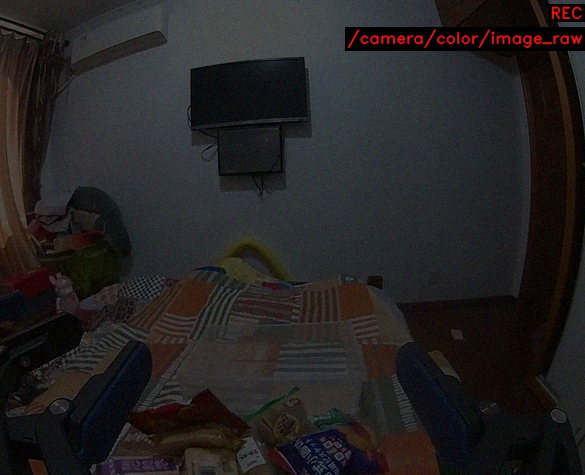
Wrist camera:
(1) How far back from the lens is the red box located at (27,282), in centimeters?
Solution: 83.5 cm
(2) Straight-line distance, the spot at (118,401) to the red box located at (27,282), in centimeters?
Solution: 131.1 cm
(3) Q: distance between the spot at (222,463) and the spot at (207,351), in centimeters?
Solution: 33.2 cm
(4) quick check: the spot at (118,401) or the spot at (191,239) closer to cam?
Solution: The spot at (118,401)
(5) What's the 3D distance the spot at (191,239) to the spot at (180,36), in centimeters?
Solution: 147.2 cm
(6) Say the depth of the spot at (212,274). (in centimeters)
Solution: 103.3 cm
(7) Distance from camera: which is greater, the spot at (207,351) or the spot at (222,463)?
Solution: The spot at (207,351)
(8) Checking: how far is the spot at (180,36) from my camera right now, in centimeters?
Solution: 158.1 cm
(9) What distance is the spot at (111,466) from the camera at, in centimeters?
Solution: 18.9 cm
